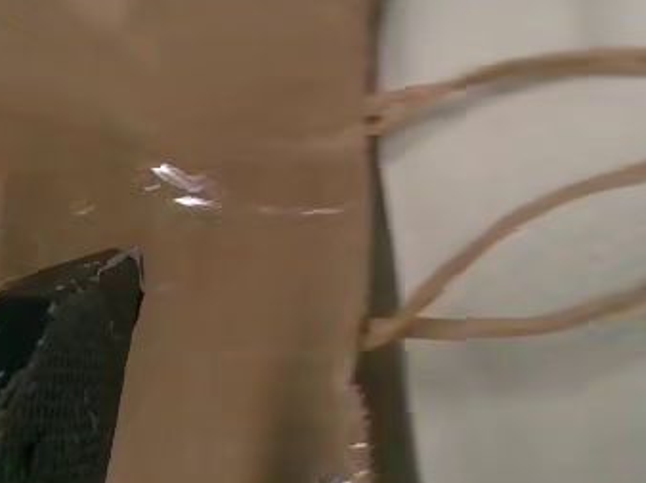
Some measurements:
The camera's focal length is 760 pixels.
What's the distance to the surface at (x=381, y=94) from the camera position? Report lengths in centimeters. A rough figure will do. 19
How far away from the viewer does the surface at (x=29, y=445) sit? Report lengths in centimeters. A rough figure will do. 7
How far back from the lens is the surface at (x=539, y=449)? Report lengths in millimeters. 129
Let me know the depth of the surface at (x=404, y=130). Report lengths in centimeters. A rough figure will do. 18
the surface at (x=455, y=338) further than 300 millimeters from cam no
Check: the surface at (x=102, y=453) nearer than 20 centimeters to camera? yes
